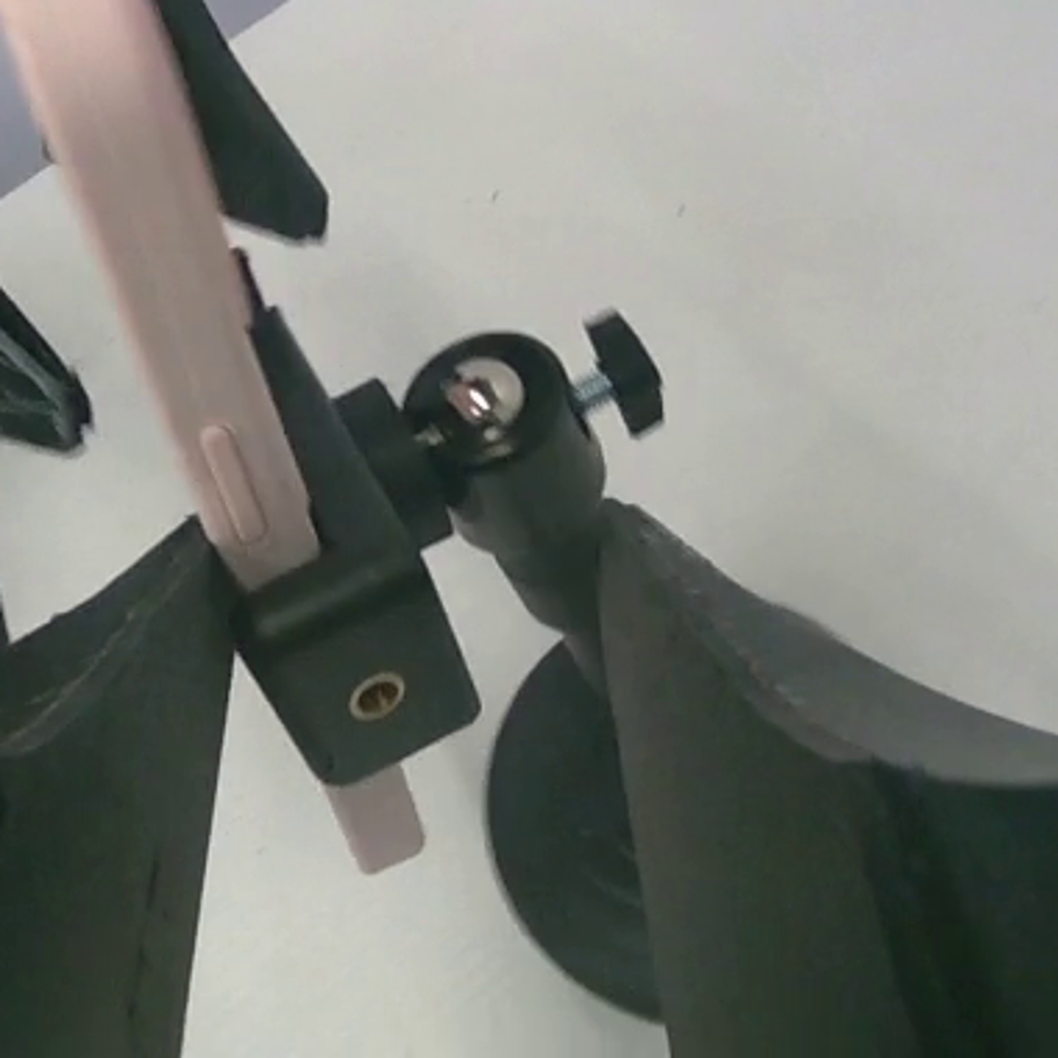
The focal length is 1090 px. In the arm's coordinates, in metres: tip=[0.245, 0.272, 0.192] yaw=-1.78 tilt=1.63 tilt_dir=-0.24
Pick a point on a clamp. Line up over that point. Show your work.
Clamp: at (360, 655)
Where the gripper would land: (422, 533)
Gap right in the image ≈ -0.006 m
Gap up in the image ≈ -0.022 m
Image right, in the arm's axes = (cos(yaw), sin(yaw)) = (cos(-1.78), sin(-1.78)) = (-0.208, -0.978)
Image up, in the arm's axes = (-sin(yaw), cos(yaw)) = (0.978, -0.208)
Move = gap right · image right + gap up · image up = -0.006 · (-0.208, -0.978) + (-0.022) · (0.978, -0.208) = (-0.020, 0.010) m
Goal = tip + move = (0.245, 0.272) + (-0.020, 0.010) = (0.225, 0.282) m
Length of the move = √((-0.020)² + 0.010²) = 0.022 m
Lined up before moving (within 0.02 m)? 0.022 ≥ 0.02, so no
